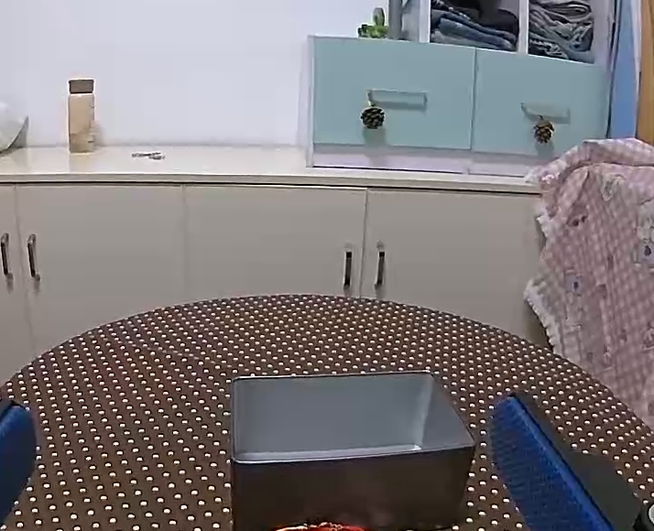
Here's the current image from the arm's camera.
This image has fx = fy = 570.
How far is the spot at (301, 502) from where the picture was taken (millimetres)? 300
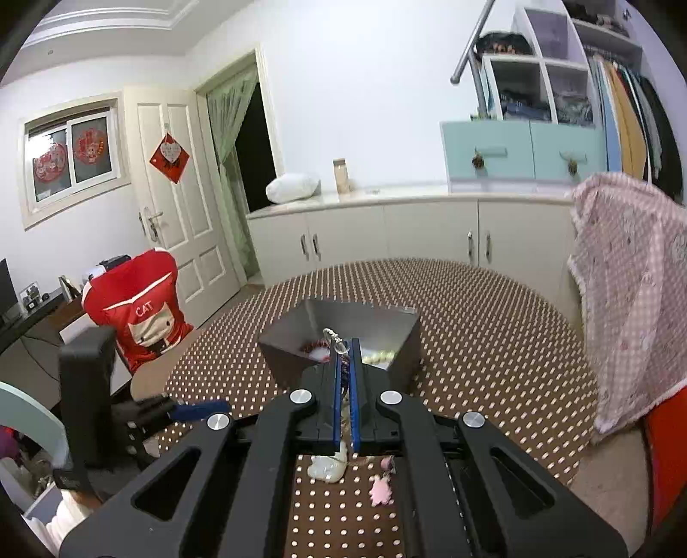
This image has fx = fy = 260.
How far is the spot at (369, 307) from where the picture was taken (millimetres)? 277
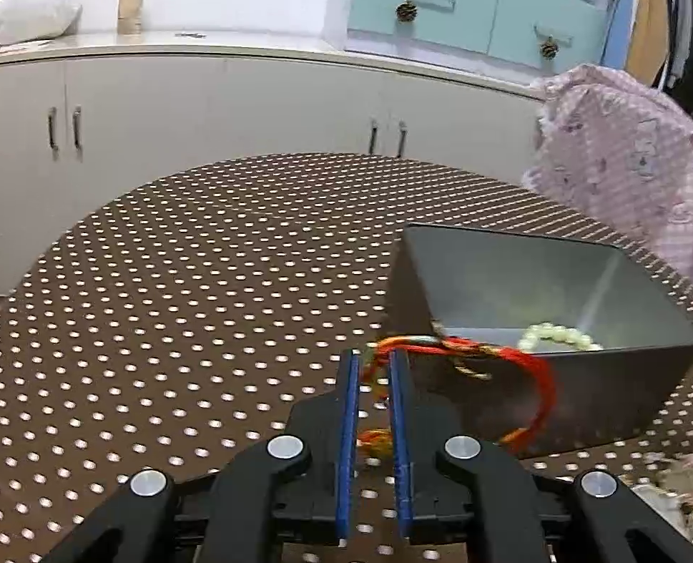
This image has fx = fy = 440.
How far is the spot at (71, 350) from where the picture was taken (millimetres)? 191
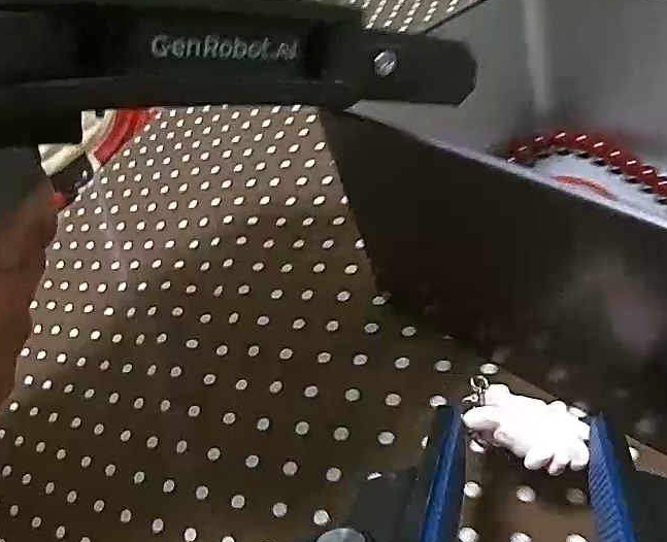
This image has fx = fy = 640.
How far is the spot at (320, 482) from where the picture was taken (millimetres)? 150
